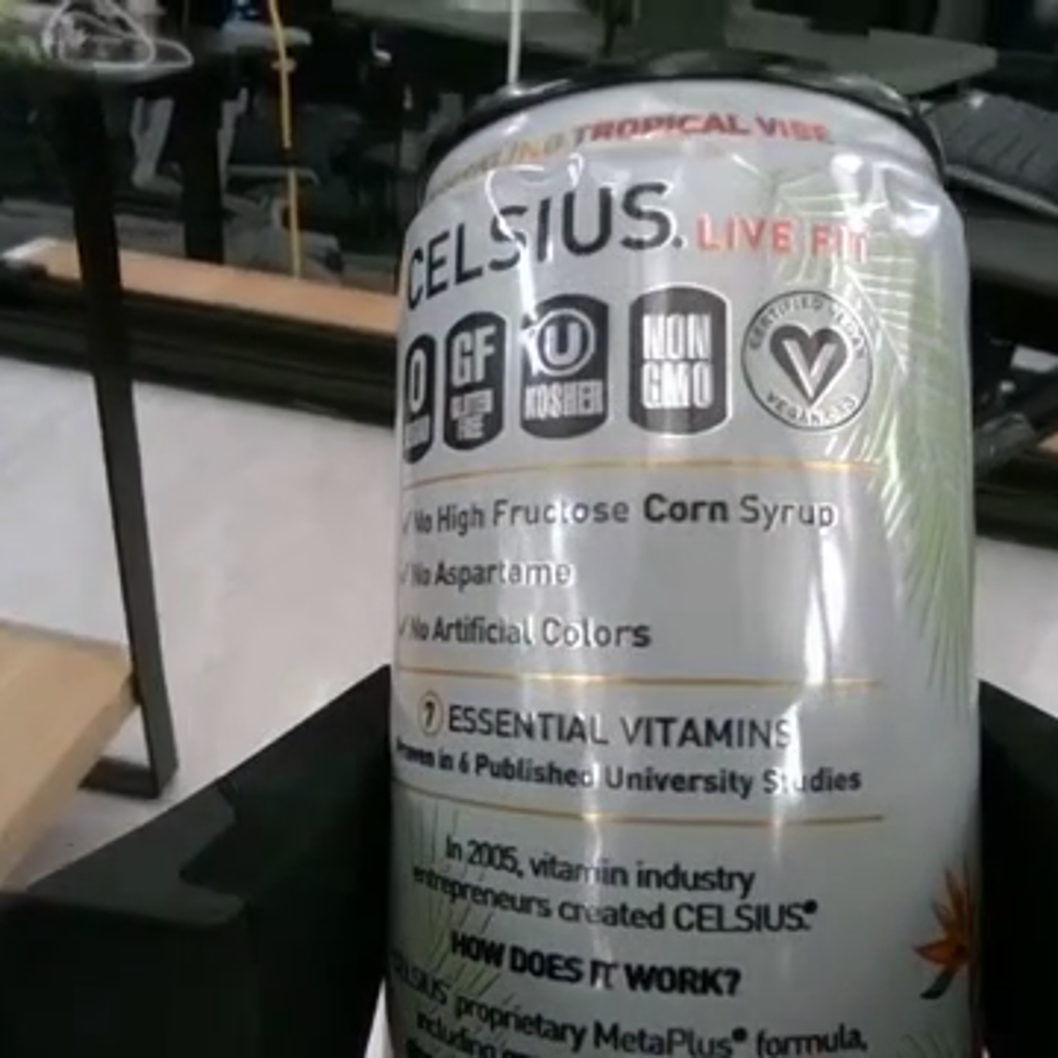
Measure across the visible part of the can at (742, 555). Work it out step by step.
Real span ~ 5.0 cm
Edges: (401, 555), (971, 555)
Apparent span = 971 - 401 = 570 px
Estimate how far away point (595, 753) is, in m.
0.072
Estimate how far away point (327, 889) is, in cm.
7.7
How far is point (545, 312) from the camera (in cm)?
7.7
